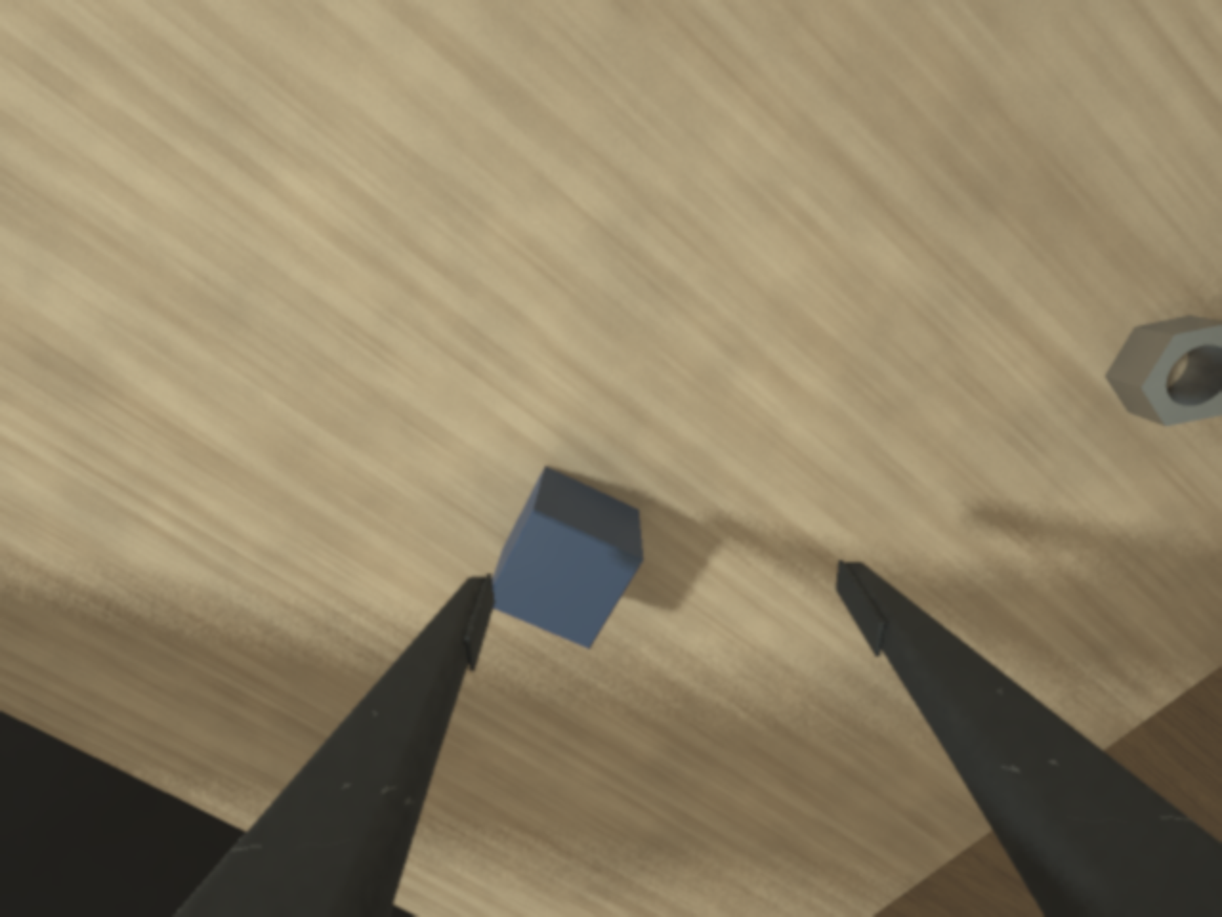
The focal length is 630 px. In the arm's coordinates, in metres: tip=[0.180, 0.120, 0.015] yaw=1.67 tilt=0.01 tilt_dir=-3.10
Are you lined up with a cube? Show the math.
Cube: at (568, 558)
Going straight down, the gripper lands at: (646, 465)
Gap right in the image ≈ -0.029 m
Gap up in the image ≈ -0.015 m
Image right, in the arm's axes = (cos(yaw), sin(yaw)) = (cos(1.67), sin(1.67)) = (-0.099, 0.995)
Image up, in the arm's axes = (-sin(yaw), cos(yaw)) = (-0.995, -0.099)
Move = gap right · image right + gap up · image up = -0.029 · (-0.099, 0.995) + (-0.015) · (-0.995, -0.099) = (0.018, -0.027) m
Goal = tip + move = (0.180, 0.120) + (0.018, -0.027) = (0.198, 0.093) m
Distance to move = √(0.018² + (-0.027)²) = 0.032 m
Lined up (within 0.02 m)? 0.032 ≥ 0.02, so no
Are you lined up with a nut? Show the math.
Nut: at (1152, 363)
Going straight down, the gripper lands at: (646, 465)
Gap right in the image ≈ 0.168 m
Gap up in the image ≈ 0.035 m
Image right, in the arm's axes = (cos(yaw), sin(yaw)) = (cos(1.67), sin(1.67)) = (-0.099, 0.995)
Image up, in the arm's axes = (-sin(yaw), cos(yaw)) = (-0.995, -0.099)
Move = gap right · image right + gap up · image up = 0.168 · (-0.099, 0.995) + 0.035 · (-0.995, -0.099) = (-0.051, 0.164) m
Goal = tip + move = (0.180, 0.120) + (-0.051, 0.164) = (0.129, 0.284) m
Distance to move = √((-0.051)² + 0.164²) = 0.172 m
Lined up (within 0.02 m)? 0.172 ≥ 0.02, so no
